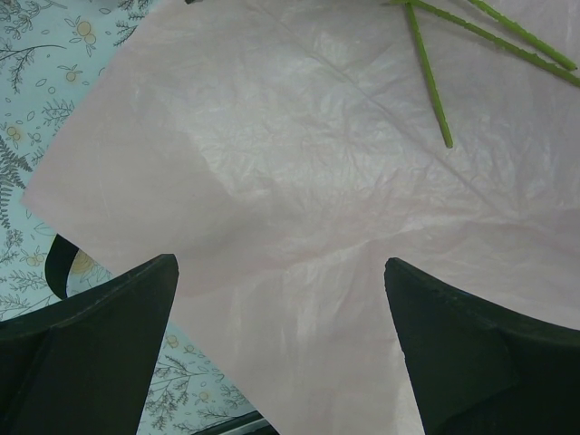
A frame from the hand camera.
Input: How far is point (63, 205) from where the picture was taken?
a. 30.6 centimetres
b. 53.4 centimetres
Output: a. 30.6 centimetres
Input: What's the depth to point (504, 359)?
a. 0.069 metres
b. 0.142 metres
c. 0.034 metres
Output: a. 0.069 metres
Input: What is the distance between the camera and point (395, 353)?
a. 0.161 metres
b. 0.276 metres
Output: b. 0.276 metres
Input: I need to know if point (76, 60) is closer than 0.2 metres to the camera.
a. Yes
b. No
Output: b. No
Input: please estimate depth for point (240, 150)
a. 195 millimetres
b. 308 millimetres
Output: b. 308 millimetres
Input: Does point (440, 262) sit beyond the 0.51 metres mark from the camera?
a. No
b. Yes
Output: a. No
